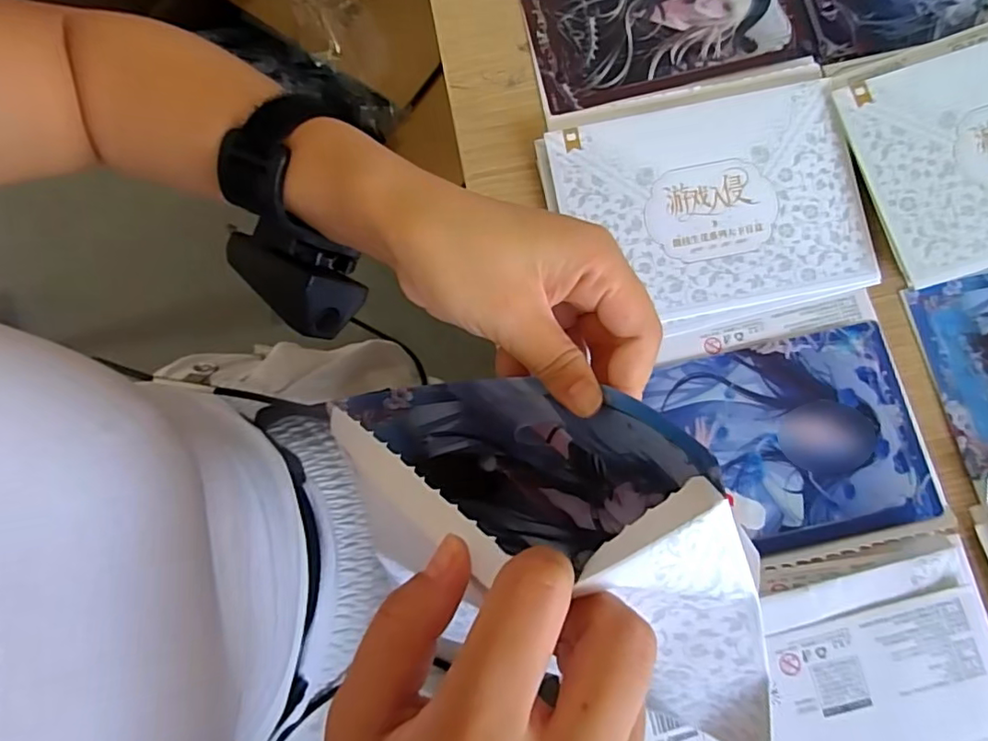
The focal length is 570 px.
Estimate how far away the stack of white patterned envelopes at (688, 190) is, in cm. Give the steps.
Edges: (545, 203), (839, 127)
Actual span ≈ 18.1 cm
Apparent span = sqrt((839 - 545)^2 + (203 - 127)^2) = 304 px
Depth = focal length * actual span / apparent span = 570 * 18.1 / 304 = 33.9 cm
